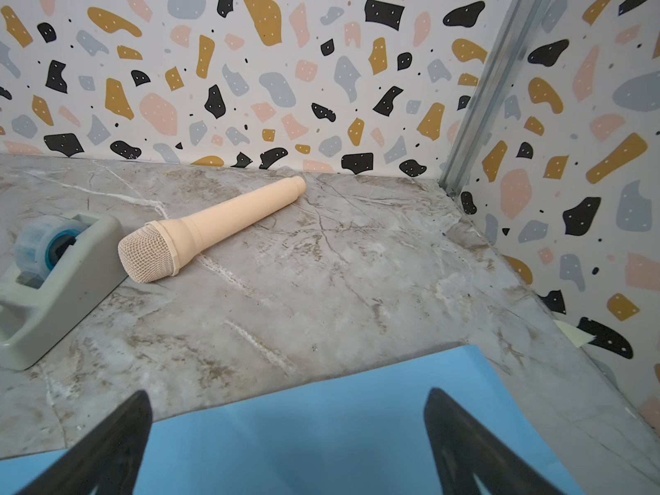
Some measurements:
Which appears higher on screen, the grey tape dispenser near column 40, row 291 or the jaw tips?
The grey tape dispenser near column 40, row 291
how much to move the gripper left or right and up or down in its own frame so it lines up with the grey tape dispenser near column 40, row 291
17.6 cm to the left / 2.9 cm down
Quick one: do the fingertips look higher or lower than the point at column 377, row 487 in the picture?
Higher
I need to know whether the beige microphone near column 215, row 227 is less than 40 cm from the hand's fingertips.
Yes
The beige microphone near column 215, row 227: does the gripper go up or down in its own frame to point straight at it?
Down
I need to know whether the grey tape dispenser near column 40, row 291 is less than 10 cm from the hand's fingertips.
No
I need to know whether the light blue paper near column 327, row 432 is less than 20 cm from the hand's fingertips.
Yes
